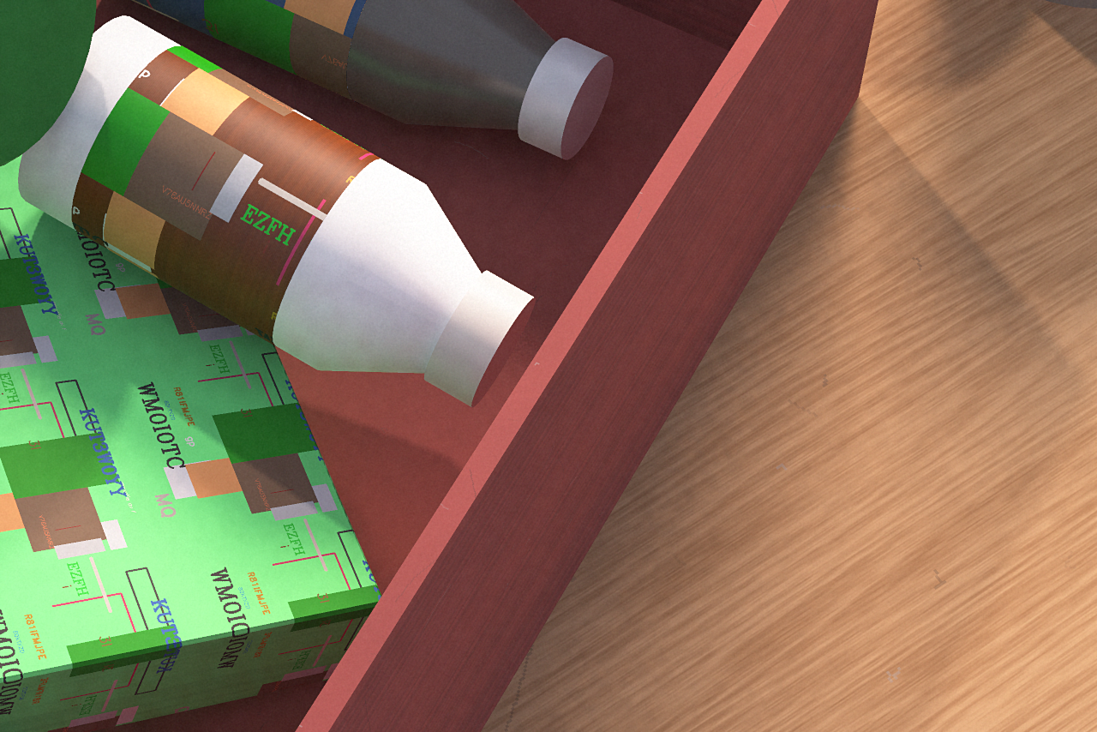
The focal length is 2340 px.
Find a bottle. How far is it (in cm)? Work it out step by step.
Location: (268, 218)
Edges: (67, 102), (508, 356)
Size in the image = √((508 − 67)² + (356 − 102)²) = 509 px
Physical size ≈ 11.8 cm
Depth = focal length × physical size / size in the image = 2340 × 11.8 / 509 = 54.2 cm
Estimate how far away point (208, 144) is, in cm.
53.7
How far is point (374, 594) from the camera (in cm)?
54.2
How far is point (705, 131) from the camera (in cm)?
50.7
